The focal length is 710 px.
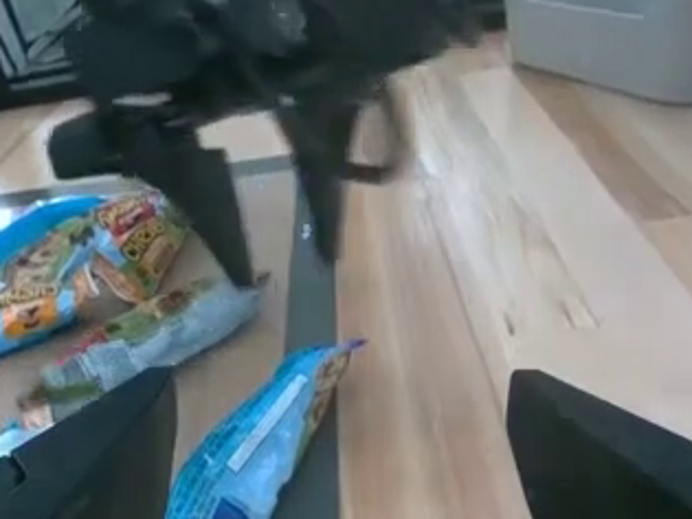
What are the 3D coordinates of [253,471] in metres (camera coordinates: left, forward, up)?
(0.033, 0.250, -0.075)

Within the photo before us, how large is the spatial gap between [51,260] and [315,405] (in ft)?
0.648

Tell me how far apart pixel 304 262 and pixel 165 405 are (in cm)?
30.4

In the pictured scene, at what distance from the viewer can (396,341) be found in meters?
0.330

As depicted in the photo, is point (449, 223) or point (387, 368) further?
point (449, 223)

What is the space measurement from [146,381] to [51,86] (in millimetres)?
702

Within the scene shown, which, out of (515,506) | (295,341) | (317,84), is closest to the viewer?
(515,506)

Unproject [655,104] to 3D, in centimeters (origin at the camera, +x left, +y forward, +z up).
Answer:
(-21.3, 51.8, 10.7)

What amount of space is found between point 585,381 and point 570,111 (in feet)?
0.940

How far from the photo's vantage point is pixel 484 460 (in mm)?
267

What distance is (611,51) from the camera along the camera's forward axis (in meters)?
0.528

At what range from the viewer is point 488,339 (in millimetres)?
324

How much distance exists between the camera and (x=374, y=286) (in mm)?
368

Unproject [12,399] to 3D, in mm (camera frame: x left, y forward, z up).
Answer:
(158, 322, -66)

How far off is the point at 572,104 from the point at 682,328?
0.261m

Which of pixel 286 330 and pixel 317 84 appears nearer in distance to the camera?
pixel 317 84

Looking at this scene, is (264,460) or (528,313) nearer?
(264,460)

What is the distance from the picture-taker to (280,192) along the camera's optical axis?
471mm

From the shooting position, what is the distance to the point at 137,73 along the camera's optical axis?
0.854 ft

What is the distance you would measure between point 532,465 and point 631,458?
0.023 meters

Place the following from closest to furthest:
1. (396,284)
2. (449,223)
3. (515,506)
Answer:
(515,506) → (396,284) → (449,223)

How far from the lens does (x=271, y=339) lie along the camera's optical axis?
0.341 meters

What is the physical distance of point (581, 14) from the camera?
538 mm
